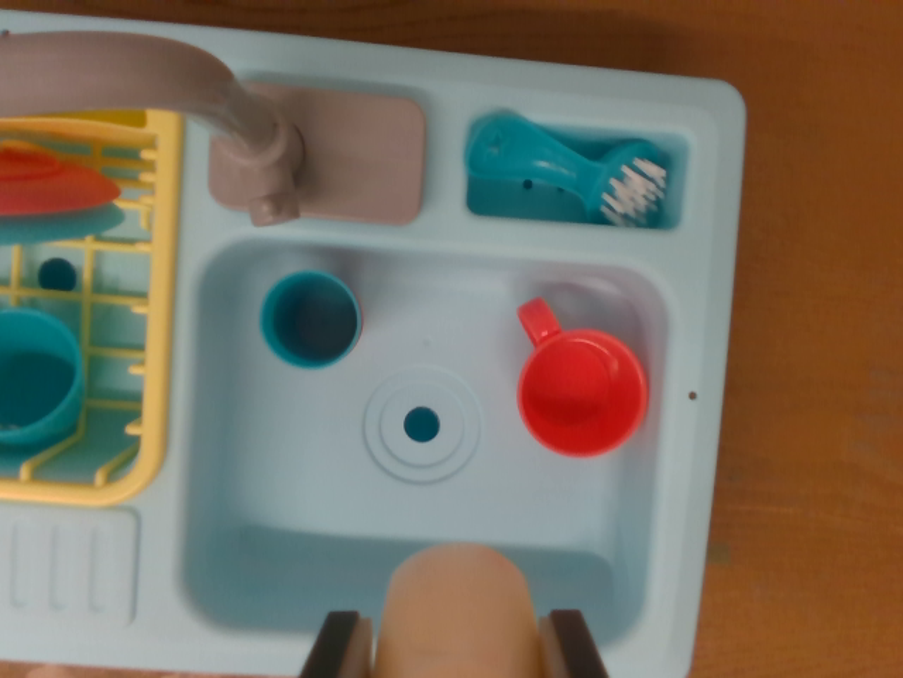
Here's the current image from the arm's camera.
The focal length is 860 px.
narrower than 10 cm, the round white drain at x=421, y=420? Yes.
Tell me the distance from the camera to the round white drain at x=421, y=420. About 43.3 cm.
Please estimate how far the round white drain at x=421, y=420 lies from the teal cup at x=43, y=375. About 18.1 cm.
